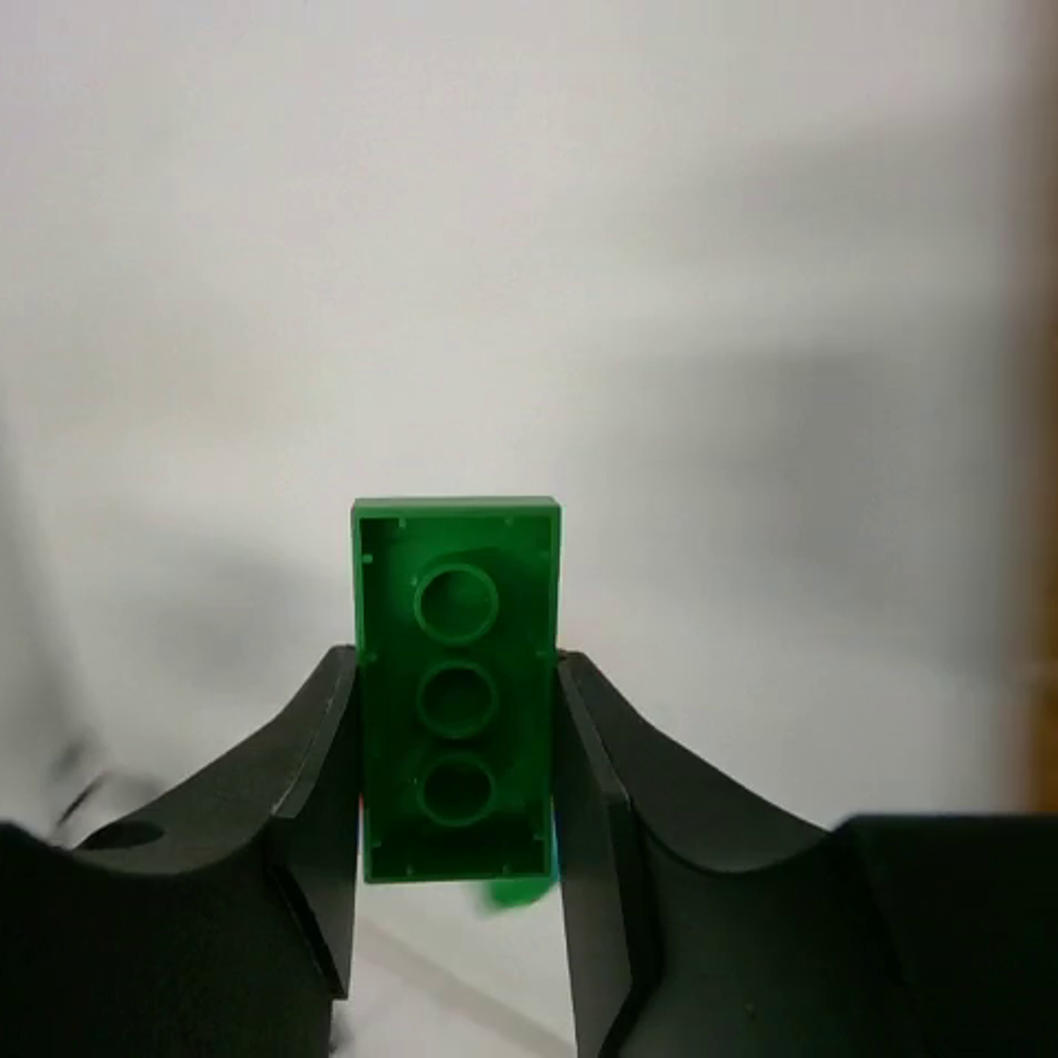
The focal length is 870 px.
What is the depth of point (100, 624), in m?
0.728
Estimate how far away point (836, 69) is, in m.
0.229
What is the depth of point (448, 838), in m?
0.140
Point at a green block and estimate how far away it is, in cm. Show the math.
Position in the image: (452, 574)
Opposite edges: (456, 499), (456, 878)
Apparent size = 878 − 499 = 379 px
Actual size ≈ 6.2 cm
Distance = focal length × actual size ÷ apparent size = 870 × 6.2 ÷ 379 = 14.2 cm
